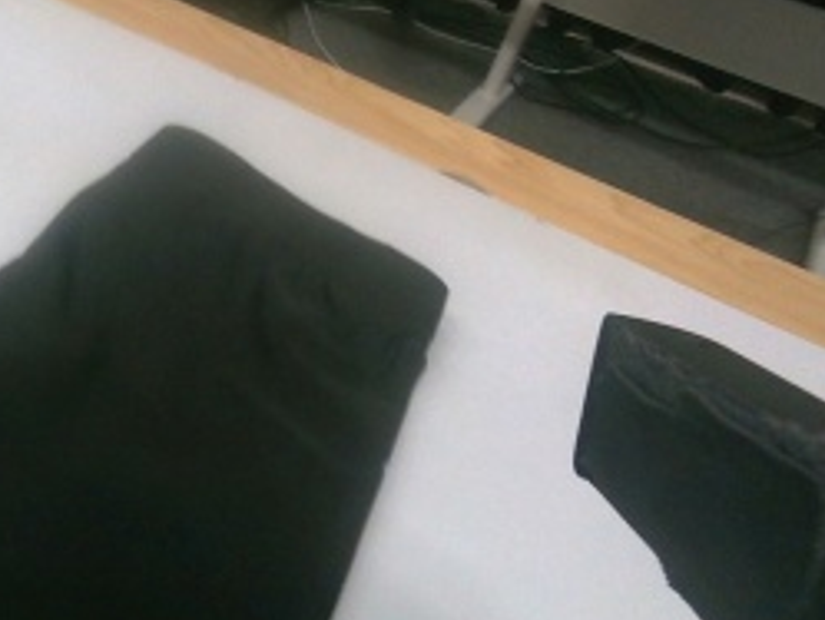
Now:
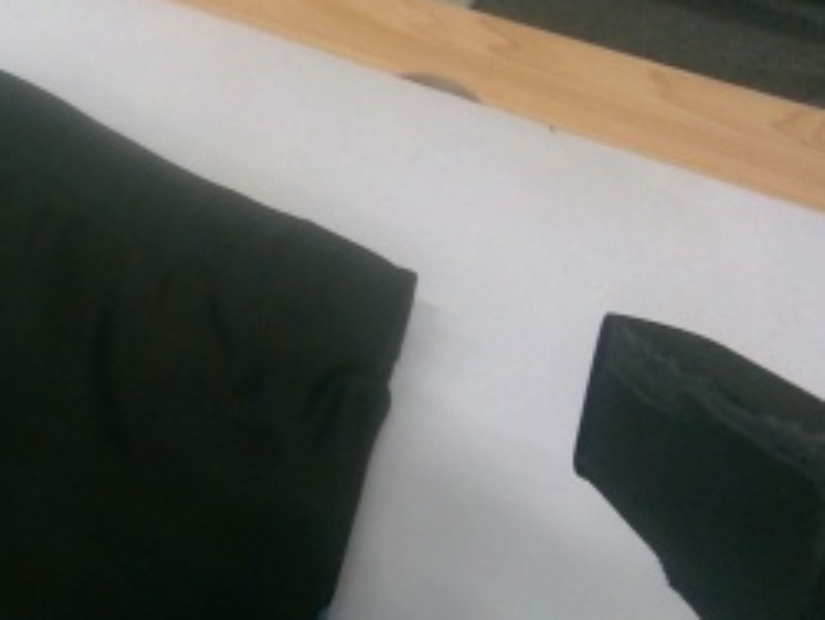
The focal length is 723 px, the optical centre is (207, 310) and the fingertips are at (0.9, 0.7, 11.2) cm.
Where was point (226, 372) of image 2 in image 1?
[332, 327]
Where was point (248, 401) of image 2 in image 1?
[348, 346]
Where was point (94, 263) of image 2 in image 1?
[252, 256]
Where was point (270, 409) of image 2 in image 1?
[360, 353]
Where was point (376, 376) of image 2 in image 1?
[421, 340]
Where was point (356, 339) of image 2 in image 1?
[411, 314]
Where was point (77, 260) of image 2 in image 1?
[242, 253]
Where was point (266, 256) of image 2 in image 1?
[360, 257]
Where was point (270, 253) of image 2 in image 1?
[362, 255]
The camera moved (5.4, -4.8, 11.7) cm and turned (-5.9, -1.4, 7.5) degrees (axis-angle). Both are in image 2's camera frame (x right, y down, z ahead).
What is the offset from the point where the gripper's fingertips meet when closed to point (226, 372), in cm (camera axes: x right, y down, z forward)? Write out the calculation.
Match in image 1: (332, 327)
Lens distortion: small
Without the rotation = (332, 327) rotated by (5.9, 1.4, -7.5) degrees = (347, 235)
Parallax in y = 235 - 372 = -137 px
Pixels from centre = 235 - 310 = -75 px
Depth = (focal length * move down - pixels from centre * move ahead) / parallax = (723 * (-4.8) - (-75) * 11.7) / (-137) = (-3470.4 - (-877.5)) / (-137) = -2592.9 / (-137) = 18.9 cm
Right of the camera = (x - centre x) * depth / focal length = (226 - 207) * 18.9 / 723 = 0.5 cm
Down from the camera = (y - centre y) * depth / focal length = (372 - 310) * 18.9 / 723 = 1.6 cm
Offset = (right, down, depth) - fingertips = (0.5, 1.6, 18.9) - (0.9, 0.7, 11.2) = (-0.4, 0.9, 7.7) cm
Between the fingers? no
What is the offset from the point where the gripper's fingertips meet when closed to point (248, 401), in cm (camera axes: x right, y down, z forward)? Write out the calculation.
Match in image 1: (348, 346)
Lens distortion: small
Without the rotation = (348, 346) rotated by (5.9, 1.4, -7.5) degrees = (365, 252)
Parallax in y = 252 - 401 = -149 px
Pixels from centre = 252 - 310 = -58 px
Depth = (focal length * move down - pixels from centre * move ahead) / parallax = (723 * (-4.8) - (-58) * 11.7) / (-149) = (-3470.4 - (-678.6)) / (-149) = -2791.8 / (-149) = 18.7 cm
Right of the camera = (x - centre x) * depth / focal length = (248 - 207) * 18.7 / 723 = 1.1 cm
Down from the camera = (y - centre y) * depth / focal length = (401 - 310) * 18.7 / 723 = 2.4 cm
Offset = (right, down, depth) - fingertips = (1.1, 2.4, 18.7) - (0.9, 0.7, 11.2) = (0.2, 1.7, 7.5) cm
Between the fingers? no
